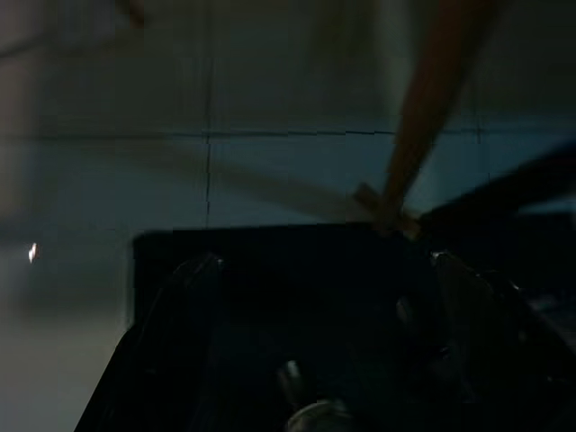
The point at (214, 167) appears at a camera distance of 0.742 m.
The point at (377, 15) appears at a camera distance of 0.876 m.
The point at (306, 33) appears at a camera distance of 0.849 m.
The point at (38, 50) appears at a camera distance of 0.815 m.
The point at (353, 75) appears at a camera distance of 0.838 m.
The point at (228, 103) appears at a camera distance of 0.784 m.
